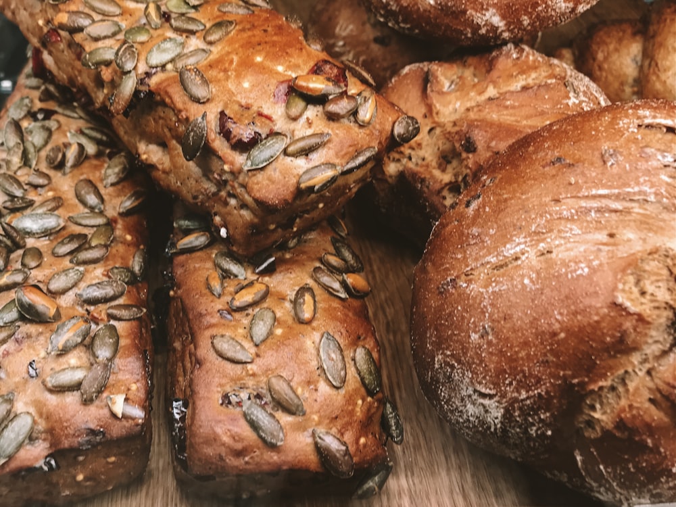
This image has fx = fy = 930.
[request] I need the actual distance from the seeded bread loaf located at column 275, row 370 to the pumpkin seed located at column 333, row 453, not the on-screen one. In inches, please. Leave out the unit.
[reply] 1.1
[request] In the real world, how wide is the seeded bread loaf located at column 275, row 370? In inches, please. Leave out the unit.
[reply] 2.4
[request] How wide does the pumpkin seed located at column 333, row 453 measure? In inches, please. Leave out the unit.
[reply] 0.3
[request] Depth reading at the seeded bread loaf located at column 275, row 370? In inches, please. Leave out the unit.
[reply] 10.2
